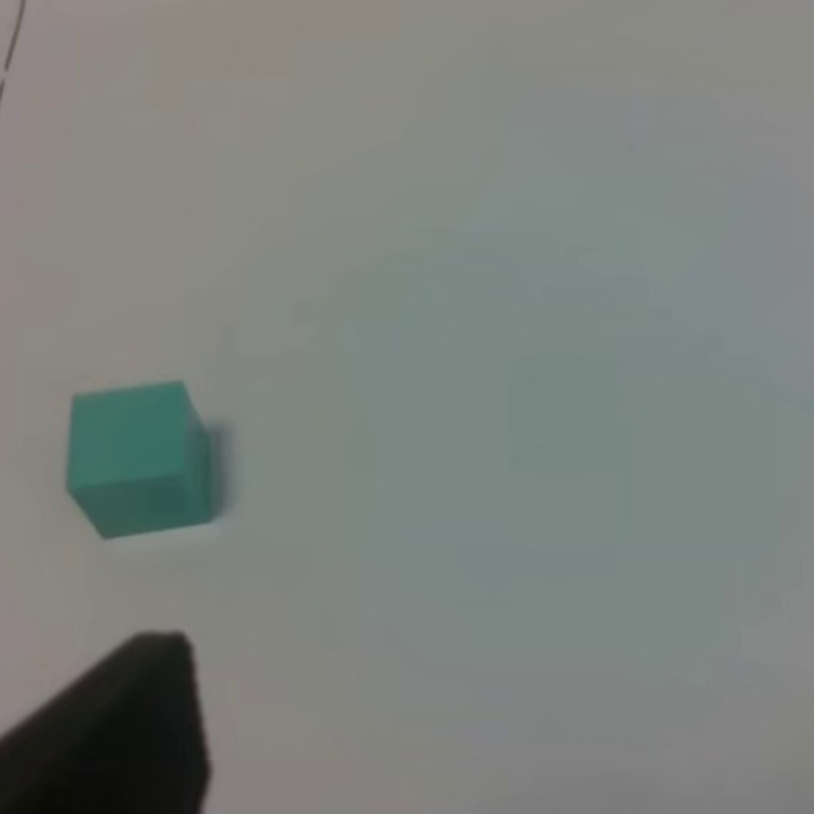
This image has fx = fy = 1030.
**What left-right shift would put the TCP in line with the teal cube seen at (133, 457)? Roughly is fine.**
13 cm left

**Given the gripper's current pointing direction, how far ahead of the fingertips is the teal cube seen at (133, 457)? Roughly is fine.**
25 cm

